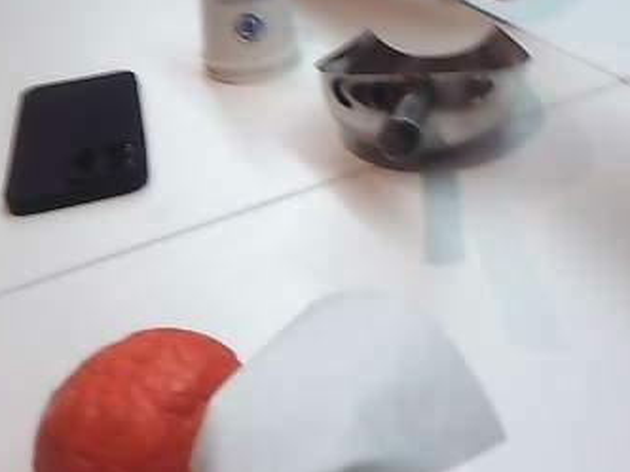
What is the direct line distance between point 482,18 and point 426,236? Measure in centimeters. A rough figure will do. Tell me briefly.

29cm

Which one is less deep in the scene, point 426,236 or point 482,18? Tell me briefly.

The closer one is point 426,236.

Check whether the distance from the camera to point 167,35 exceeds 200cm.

nope

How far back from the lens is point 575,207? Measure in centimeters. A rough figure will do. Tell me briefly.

The camera is 44cm from point 575,207.

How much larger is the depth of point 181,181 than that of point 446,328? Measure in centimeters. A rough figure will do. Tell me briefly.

12cm more distance.

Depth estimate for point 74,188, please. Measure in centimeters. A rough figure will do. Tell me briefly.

Somewhere near 49cm.

